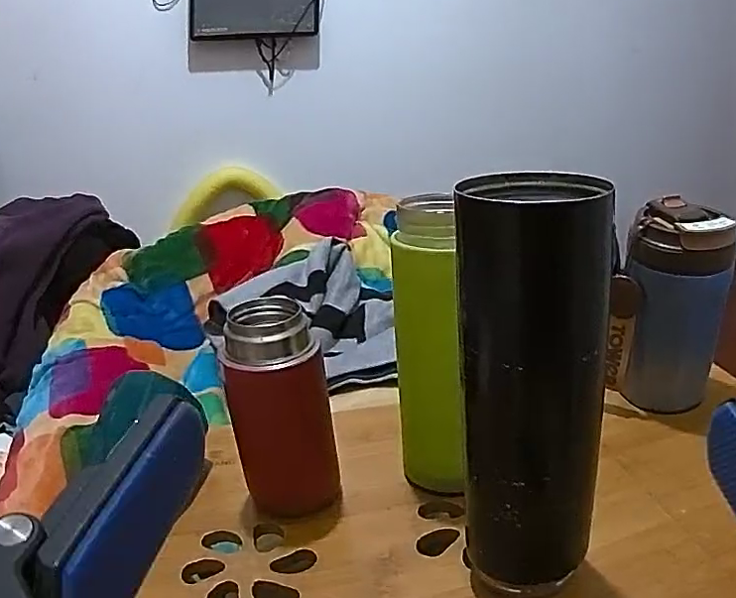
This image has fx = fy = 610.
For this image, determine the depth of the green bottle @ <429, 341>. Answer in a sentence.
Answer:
The camera is separated from the green bottle @ <429, 341> by 0.337 m.
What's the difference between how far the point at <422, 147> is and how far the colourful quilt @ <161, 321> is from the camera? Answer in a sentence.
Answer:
The point at <422, 147> sits deeper in the scene than the colourful quilt @ <161, 321>, by 1.109 m.
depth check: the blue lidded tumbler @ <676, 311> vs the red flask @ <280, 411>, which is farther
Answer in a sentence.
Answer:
Given the blue lidded tumbler @ <676, 311> and the red flask @ <280, 411>, the farther one from the lens is the blue lidded tumbler.
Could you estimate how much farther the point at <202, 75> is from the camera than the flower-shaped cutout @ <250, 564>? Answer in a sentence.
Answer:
Along the optical axis, the point at <202, 75> is offset behind the flower-shaped cutout @ <250, 564> by 1.458 m.
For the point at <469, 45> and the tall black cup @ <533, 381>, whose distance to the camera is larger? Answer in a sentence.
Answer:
Of the point at <469, 45> and the tall black cup @ <533, 381>, the more remote from the camera is the point at <469, 45>.
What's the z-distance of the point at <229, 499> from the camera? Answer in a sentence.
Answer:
Relative to the camera, the point at <229, 499> sits at a depth of 0.379 m.
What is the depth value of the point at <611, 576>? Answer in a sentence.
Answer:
From where the picture was taken, the point at <611, 576> is about 0.285 m away.
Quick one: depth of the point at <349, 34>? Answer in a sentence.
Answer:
Relative to the camera, the point at <349, 34> sits at a depth of 1.807 m.
